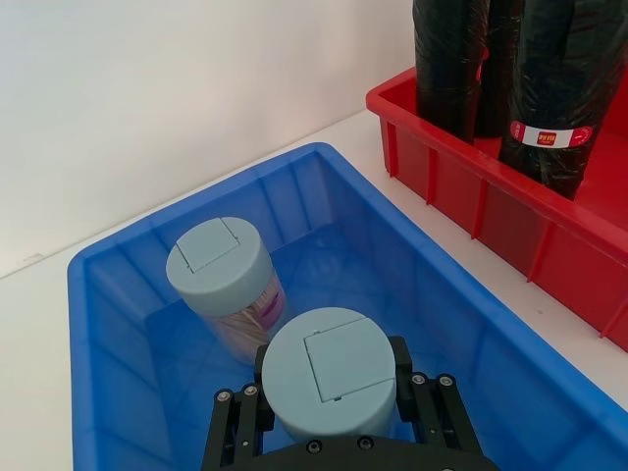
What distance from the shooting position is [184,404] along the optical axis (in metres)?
0.221

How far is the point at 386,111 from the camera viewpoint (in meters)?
0.274

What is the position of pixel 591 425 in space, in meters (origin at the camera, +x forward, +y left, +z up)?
(0.127, -0.091, -0.065)

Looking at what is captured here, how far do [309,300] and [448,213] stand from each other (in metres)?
0.120

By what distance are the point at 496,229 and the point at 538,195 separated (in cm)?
5.3

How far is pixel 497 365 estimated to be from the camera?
165 millimetres

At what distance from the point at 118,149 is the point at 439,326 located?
0.275m

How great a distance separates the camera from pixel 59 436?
0.750 feet

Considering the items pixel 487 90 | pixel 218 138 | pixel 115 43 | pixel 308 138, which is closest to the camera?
pixel 115 43

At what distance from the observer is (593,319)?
0.682ft

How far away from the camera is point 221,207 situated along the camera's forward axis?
24.3cm

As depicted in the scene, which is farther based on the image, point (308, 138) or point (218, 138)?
point (308, 138)

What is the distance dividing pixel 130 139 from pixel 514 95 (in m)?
0.276

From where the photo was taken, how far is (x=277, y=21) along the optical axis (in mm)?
315

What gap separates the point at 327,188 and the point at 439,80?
9.9 centimetres

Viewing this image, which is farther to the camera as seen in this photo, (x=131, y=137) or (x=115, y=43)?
(x=131, y=137)

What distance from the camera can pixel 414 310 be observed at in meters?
0.225

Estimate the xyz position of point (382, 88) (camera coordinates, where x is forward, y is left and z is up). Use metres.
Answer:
(0.293, -0.050, 0.107)

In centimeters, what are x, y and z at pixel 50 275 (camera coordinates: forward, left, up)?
(32.0, 22.2, -3.8)

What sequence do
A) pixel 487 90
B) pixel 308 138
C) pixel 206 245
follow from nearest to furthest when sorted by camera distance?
pixel 206 245, pixel 487 90, pixel 308 138

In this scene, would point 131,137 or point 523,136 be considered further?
point 131,137

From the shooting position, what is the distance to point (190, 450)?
0.199m

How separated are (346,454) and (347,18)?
343 mm
